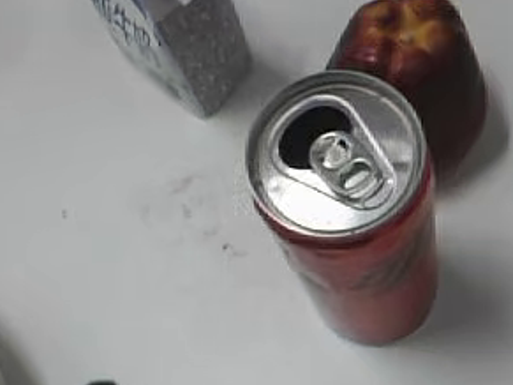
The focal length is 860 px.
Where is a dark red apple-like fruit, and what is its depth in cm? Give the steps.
Pixel: (409, 43)
Edge pixels: (363, 7), (482, 127)
Size in pixels = √((482 − 363)² + (127 − 7)²) = 169 px
Actual size ≈ 7.0 cm
Distance from the camera = focal length × actual size ÷ size in pixels = 860 × 7.0 ÷ 169 = 35.6 cm
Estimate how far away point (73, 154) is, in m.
0.417
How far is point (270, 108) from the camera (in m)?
0.254
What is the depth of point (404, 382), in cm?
36.4
